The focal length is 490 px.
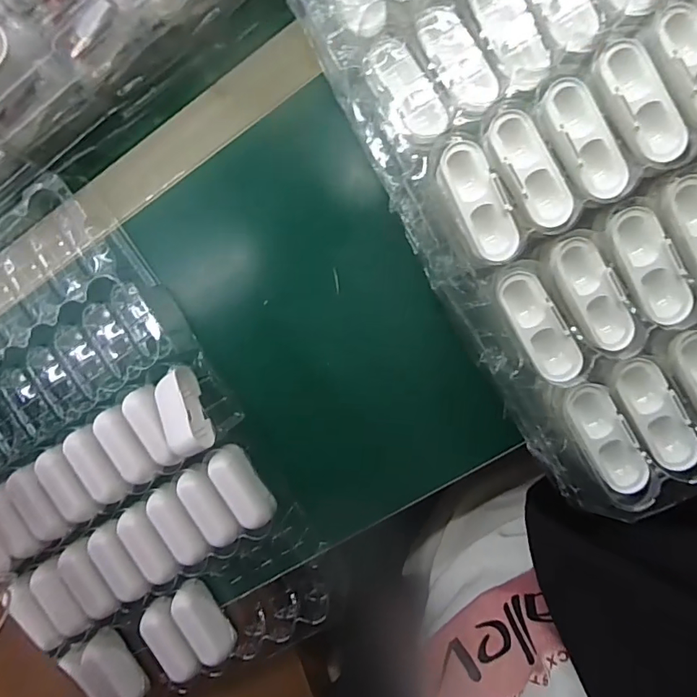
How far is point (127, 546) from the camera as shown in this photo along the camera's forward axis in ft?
1.228

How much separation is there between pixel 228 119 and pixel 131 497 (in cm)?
29.6

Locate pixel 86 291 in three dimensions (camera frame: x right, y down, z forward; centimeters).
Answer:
(-20.4, -4.4, 37.8)

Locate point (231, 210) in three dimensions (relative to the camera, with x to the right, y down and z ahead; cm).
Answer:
(-8.9, -10.4, 37.0)

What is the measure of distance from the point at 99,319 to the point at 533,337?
0.318 meters

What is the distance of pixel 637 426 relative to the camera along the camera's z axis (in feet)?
0.885

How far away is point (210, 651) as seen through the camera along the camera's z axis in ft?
1.228

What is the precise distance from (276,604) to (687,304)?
0.354m

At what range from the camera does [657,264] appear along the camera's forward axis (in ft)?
0.856

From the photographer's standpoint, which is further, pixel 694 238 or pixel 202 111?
pixel 202 111

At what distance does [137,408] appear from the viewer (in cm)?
36.4

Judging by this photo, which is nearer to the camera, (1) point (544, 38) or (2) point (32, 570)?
(1) point (544, 38)

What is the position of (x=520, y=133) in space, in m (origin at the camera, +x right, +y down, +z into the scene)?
(0.092, -0.116, 0.262)

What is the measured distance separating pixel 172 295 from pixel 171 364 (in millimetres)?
54

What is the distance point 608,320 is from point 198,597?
351 mm

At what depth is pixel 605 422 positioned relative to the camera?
0.273 metres

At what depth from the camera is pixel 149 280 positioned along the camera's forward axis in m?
0.375

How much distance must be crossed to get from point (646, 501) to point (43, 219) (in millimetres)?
456

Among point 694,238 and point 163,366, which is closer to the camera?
point 694,238

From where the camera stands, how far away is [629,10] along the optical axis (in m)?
0.256

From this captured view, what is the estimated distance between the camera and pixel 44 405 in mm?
397
